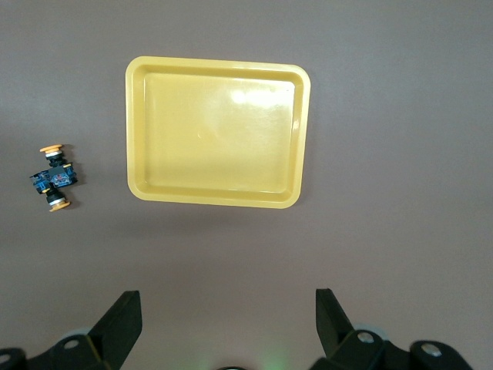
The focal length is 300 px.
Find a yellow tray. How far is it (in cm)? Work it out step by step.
Location: (216, 196)
Endpoints: (126, 127), (305, 138)
Size in pixels = √((305 − 126)² + (138 − 127)²) = 179 px
Real size ≈ 33.1 cm
Depth = focal length × real size / size in pixels = 300 × 33.1 / 179 = 55.5 cm
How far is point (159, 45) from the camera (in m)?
0.54
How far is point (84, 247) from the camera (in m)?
0.63
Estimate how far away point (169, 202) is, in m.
0.60
